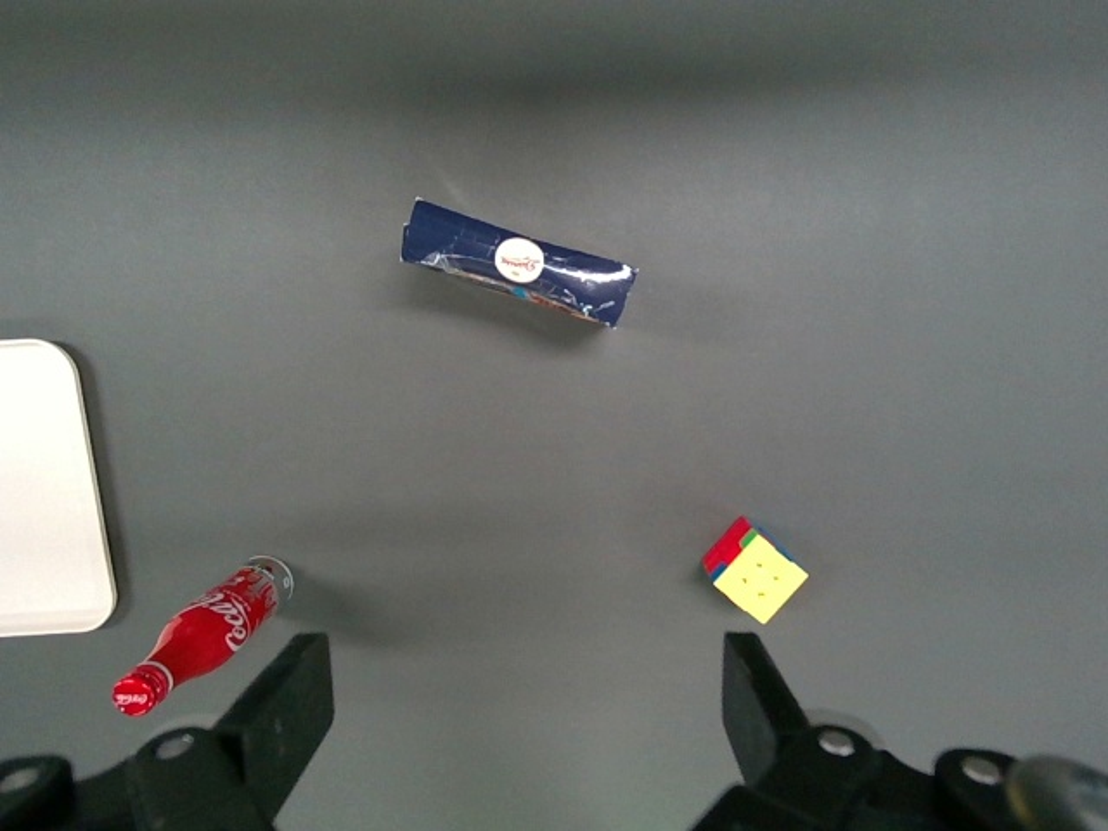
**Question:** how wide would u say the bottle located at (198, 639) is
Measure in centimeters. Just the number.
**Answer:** 4.9

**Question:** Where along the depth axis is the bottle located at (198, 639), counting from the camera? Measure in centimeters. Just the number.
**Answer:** 48.0

